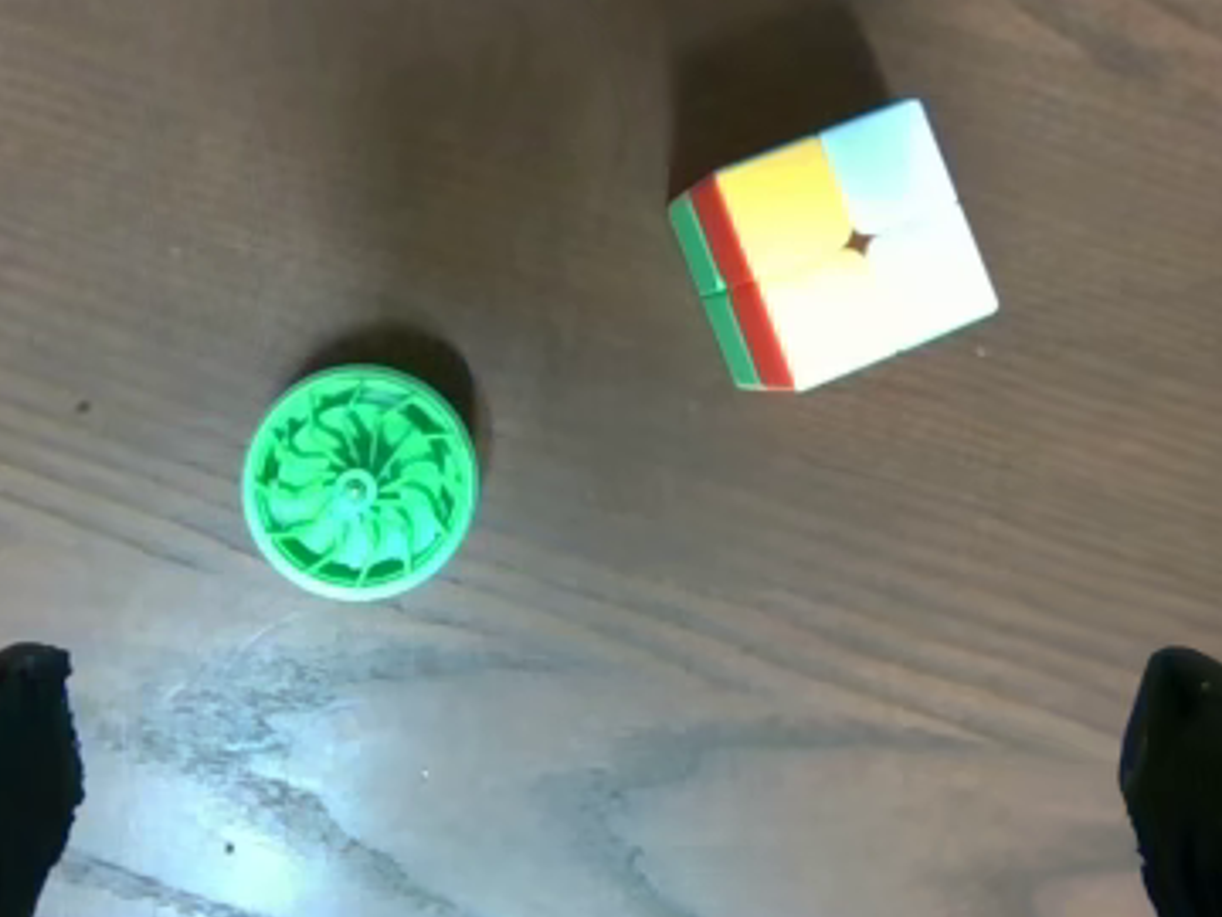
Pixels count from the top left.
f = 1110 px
Prompt: Using top-left origin pixel coordinates, which of the coloured cube near (x=836, y=246) or the green round toy near (x=361, y=477) has the minimum vertical coordinate? Answer in JSON.
Response: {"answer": "the coloured cube"}

Prompt: With zero at the image's left edge, would a horizontal ruler reading at the green round toy near (x=361, y=477) exceed one at the coloured cube near (x=836, y=246)? Answer in JSON.
Response: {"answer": "no"}

Prompt: If the arm carries something sideways from the green round toy near (x=361, y=477) to the coloured cube near (x=836, y=246), which direction does it move across the picture, right or left? Answer in JSON.
Response: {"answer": "right"}

